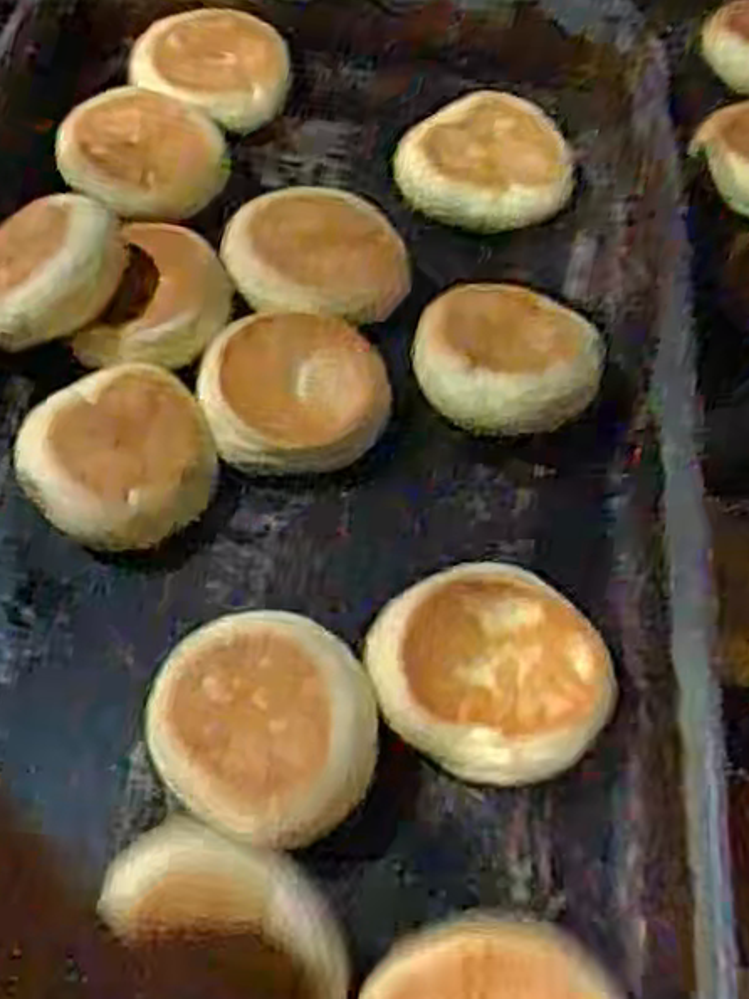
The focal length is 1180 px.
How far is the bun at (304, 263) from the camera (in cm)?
61.0
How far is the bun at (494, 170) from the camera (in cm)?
65.6
